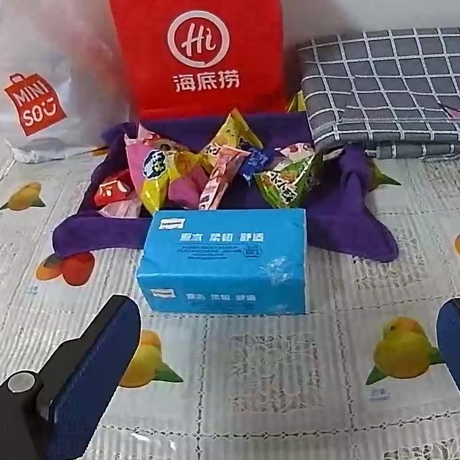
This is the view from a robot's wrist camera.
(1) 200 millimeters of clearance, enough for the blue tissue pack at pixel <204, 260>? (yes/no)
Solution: Yes.
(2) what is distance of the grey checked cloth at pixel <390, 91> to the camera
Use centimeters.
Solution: About 55.1 centimeters.
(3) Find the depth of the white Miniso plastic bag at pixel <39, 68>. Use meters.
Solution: About 0.453 meters.
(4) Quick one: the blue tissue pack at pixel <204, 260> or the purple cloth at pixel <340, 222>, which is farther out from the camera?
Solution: The purple cloth.
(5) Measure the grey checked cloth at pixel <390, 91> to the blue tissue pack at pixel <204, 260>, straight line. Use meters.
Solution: About 0.368 meters.
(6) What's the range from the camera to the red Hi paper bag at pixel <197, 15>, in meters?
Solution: About 0.469 meters.
